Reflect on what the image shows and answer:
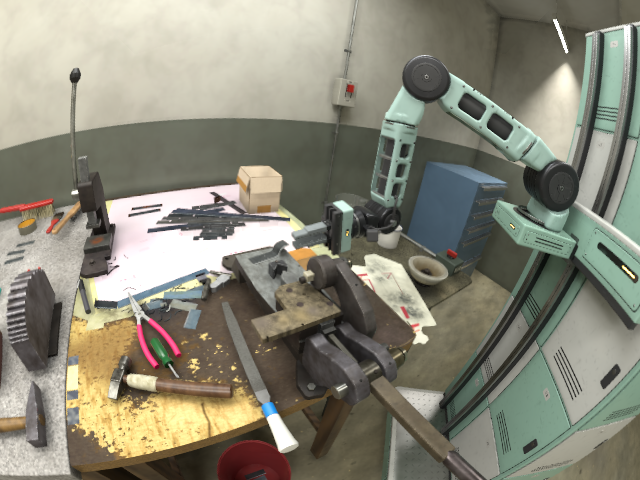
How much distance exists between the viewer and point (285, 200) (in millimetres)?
1406

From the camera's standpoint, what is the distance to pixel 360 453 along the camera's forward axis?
94.5 centimetres

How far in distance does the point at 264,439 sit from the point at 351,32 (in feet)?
6.42

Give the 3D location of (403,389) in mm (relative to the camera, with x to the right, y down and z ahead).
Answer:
(391, 700, 1114)

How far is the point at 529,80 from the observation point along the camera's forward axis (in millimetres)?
1646

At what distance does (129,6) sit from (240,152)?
0.82m

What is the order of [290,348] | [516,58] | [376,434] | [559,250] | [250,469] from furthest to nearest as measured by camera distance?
[516,58] > [376,434] > [250,469] > [559,250] > [290,348]

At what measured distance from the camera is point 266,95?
108.2cm

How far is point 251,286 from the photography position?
1.586 feet

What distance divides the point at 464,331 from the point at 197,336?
6.109ft

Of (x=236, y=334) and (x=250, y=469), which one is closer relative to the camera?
(x=236, y=334)

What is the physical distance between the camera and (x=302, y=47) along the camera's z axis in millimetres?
1042

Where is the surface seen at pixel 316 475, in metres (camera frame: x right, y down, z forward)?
(-0.014, 0.969, 0.837)

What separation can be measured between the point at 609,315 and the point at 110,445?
0.92m

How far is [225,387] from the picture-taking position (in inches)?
12.98

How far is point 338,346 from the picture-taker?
367mm

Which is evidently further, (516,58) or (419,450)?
(516,58)

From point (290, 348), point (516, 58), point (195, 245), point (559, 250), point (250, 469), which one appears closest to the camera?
point (290, 348)

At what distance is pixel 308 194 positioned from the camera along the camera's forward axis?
1.47 metres

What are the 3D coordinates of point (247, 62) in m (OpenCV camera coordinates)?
(-0.304, -0.745, 0.958)

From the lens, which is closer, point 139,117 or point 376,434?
point 139,117

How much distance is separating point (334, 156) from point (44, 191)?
1.43m

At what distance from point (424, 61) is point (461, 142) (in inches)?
78.77
